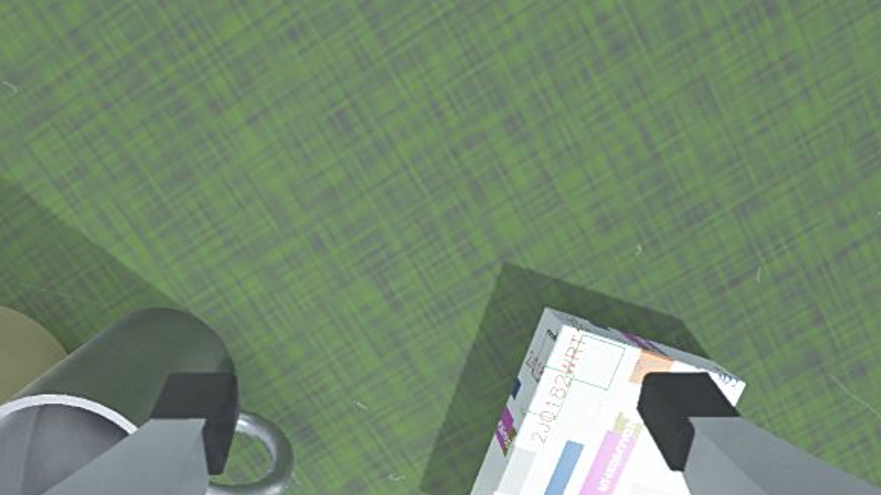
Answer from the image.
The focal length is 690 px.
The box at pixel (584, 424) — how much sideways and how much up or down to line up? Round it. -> Right by 3 inches, then down by 5 inches.
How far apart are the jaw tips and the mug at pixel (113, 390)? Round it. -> 6 inches.
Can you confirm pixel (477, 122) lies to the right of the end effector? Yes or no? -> Yes.
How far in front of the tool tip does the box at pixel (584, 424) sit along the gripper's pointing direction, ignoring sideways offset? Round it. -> 6 inches.
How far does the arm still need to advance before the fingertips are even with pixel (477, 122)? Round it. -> 9 inches.
